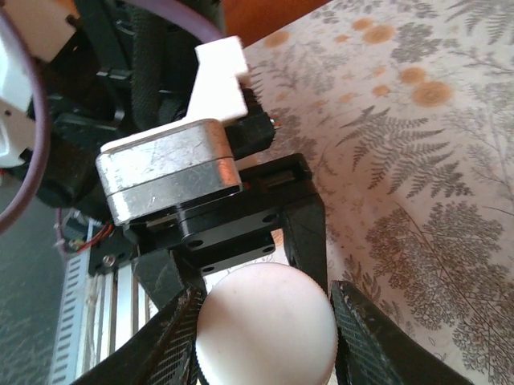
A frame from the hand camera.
Move the end effector until it points at the patterned cloth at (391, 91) — how far in each direction, sideways and vertical, in cm? Round it. -> right by 16 cm and up by 1 cm
Looking down the gripper's axis, how far ahead of the tips is the patterned cloth, in cm? Round it. -> approximately 32 cm
Quick one: depth of the white cap, in cm? Round it. -> approximately 8 cm
